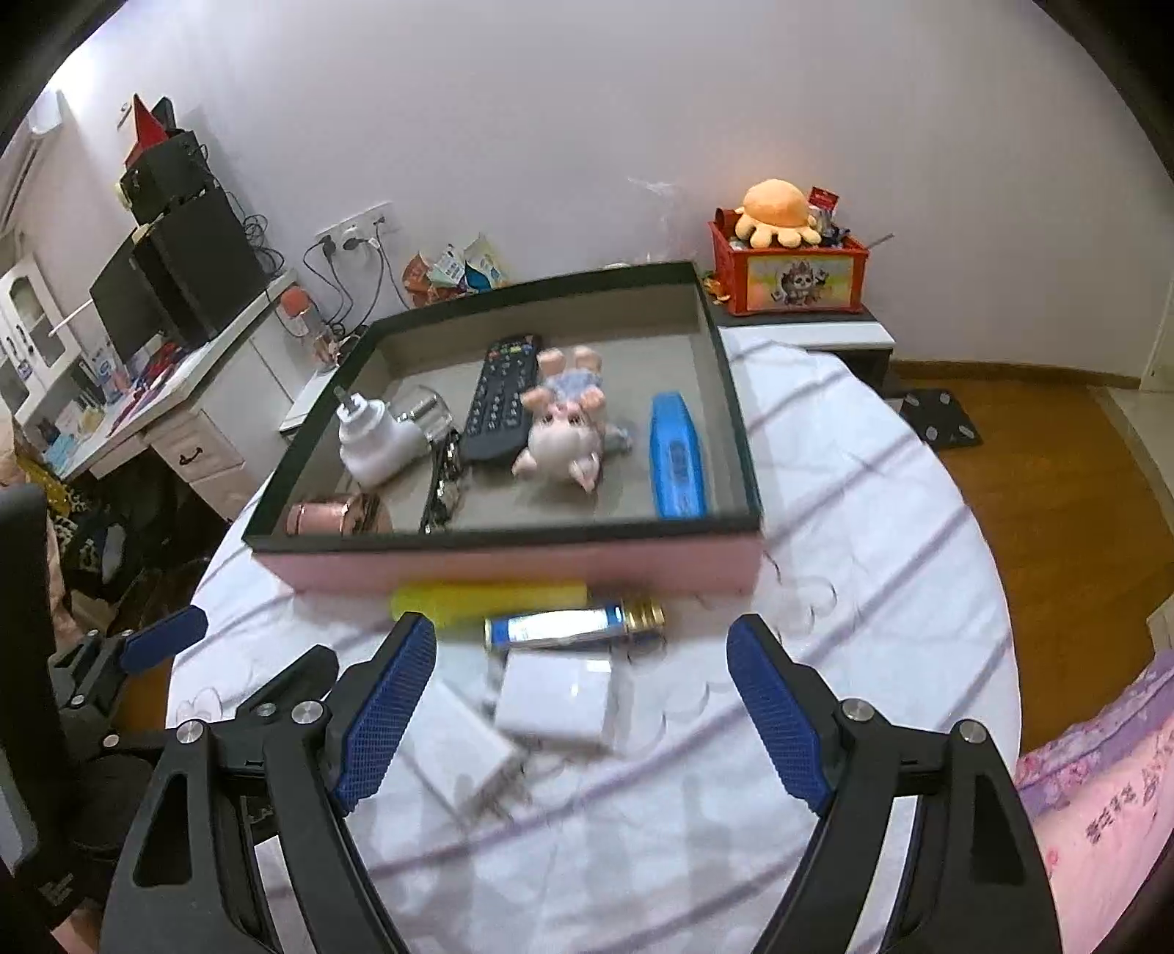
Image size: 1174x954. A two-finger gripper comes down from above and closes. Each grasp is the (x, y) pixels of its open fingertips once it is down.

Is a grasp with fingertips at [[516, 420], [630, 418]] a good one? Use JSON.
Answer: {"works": true}

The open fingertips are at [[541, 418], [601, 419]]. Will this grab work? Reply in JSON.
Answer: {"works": false, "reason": "too_narrow"}

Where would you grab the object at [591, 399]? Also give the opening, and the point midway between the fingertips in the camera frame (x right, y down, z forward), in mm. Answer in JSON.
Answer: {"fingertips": [[517, 418], [627, 427]], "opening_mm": 68, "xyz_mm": [-5, -45, 252]}

